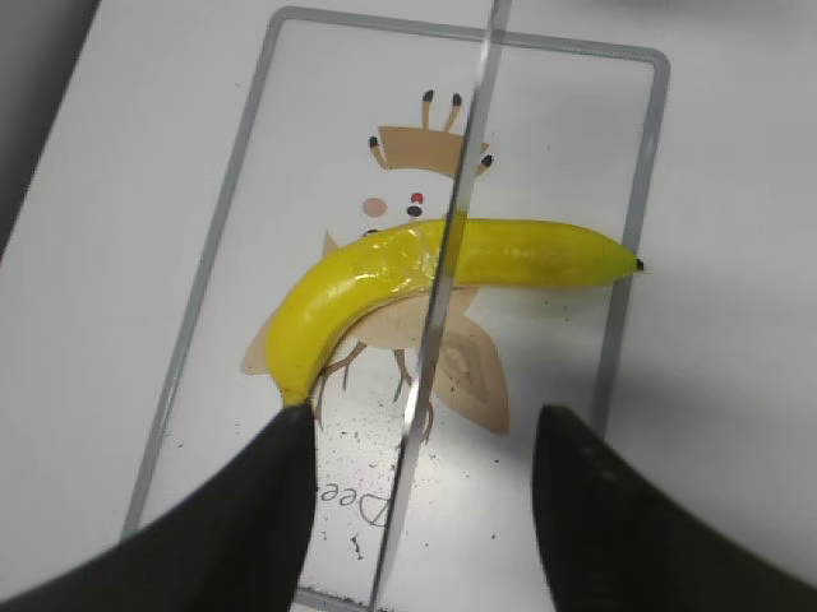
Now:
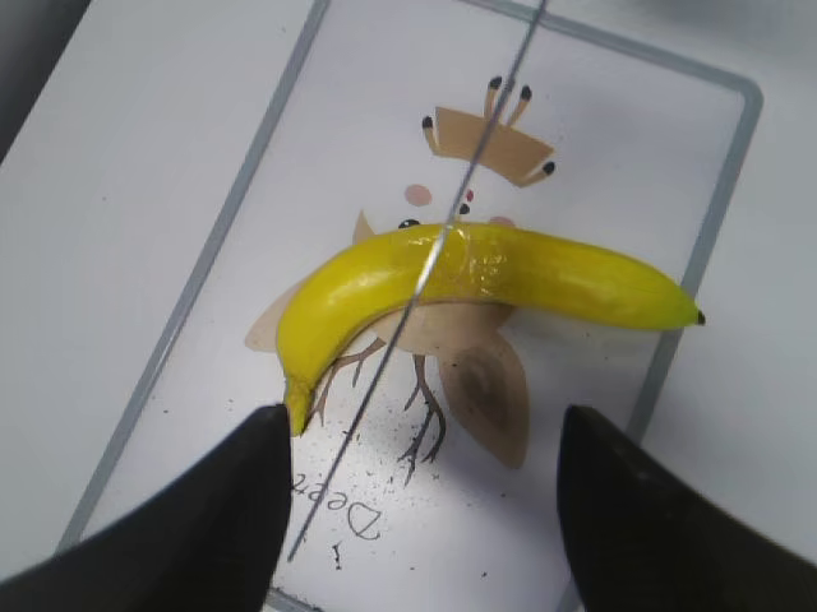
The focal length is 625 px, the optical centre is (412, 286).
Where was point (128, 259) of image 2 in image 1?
[126, 313]
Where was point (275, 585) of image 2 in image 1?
[306, 585]
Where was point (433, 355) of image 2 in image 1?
[411, 347]
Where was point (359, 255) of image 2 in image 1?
[325, 268]
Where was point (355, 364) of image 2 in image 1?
[342, 369]
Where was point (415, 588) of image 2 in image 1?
[432, 563]
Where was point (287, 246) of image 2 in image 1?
[265, 275]
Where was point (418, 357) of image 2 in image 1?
[397, 352]
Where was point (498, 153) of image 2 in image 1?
[440, 157]
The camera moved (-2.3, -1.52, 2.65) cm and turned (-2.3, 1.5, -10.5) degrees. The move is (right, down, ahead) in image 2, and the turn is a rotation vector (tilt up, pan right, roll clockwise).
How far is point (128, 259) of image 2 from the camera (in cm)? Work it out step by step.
In image 1: (126, 313)
Lens distortion: small
With the camera's turn undone = (126, 313) rotated by (2.3, -1.5, 10.5) degrees = (108, 233)
Shift in y = 233 − 259 = -26 px
Pixels from centre = 233 − 286 = -53 px
Depth = (focal length × move down − pixels from centre × move ahead) / shift = (625 × (-1.52) − (-53) × 2.65) / (-26) = (-950 − (-140.45)) / (-26) = -809.55 / (-26) = 31.1 cm
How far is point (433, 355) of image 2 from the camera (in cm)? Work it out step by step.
In image 1: (411, 347)
Lens distortion: small
With the camera's turn undone = (411, 347) rotated by (2.3, -1.5, 10.5) degrees = (386, 319)
Shift in x = 386 − 433 = -47 px
Pixels from centre = 386 − 412 = -26 px
Depth = (focal length × move right − pixels from centre × move ahead) / shift = (625 × (-2.3) − (-26) × 2.65) / (-47) = (-1437.5 − (-68.9)) / (-47) = -1368.6 / (-47) = 29.1 cm
